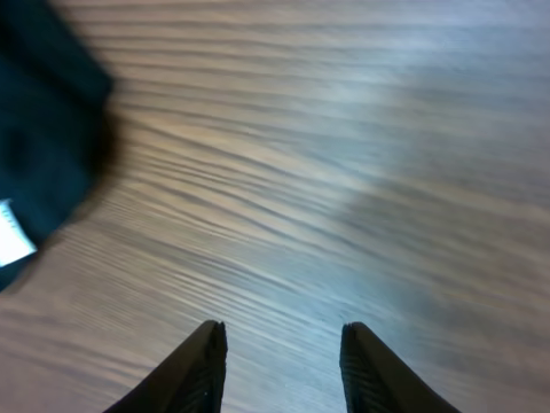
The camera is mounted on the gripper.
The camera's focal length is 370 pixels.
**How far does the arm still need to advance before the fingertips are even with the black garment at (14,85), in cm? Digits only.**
12.2

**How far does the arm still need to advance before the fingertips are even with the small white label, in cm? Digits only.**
12.7

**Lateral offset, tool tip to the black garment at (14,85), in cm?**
13.6 left

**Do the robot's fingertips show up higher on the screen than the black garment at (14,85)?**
no

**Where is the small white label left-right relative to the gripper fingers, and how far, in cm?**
17.4 left

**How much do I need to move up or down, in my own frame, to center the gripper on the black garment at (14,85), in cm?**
4.9 up

